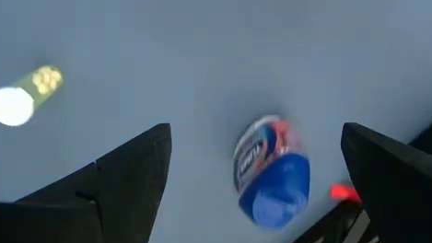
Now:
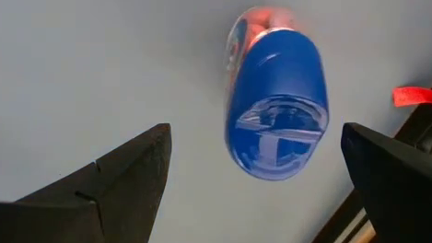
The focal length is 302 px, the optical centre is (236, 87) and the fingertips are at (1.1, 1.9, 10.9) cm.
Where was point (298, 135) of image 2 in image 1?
[288, 207]
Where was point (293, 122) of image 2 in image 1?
[287, 198]
